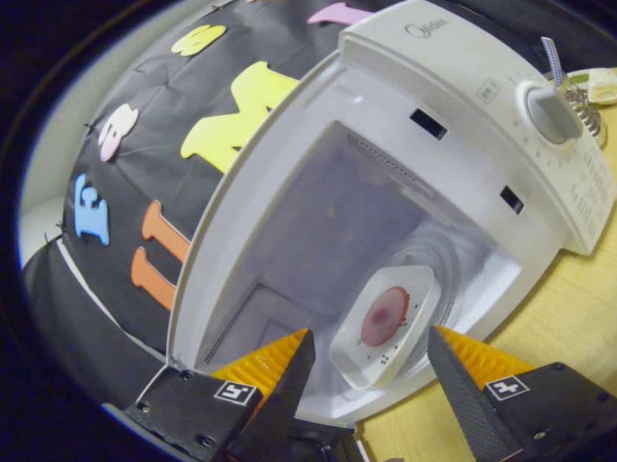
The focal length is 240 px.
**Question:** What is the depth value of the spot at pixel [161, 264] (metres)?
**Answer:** The spot at pixel [161, 264] sits about 0.547 m away.

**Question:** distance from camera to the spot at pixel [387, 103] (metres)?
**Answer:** Approximately 0.104 m.

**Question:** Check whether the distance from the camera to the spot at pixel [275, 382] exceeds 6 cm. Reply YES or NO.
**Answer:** YES.

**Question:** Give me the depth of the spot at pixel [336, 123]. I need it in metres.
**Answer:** It's about 0.113 m away.

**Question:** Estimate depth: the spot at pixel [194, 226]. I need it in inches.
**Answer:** 20.3 in from the camera.

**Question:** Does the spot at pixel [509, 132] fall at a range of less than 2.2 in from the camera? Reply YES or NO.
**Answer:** NO.

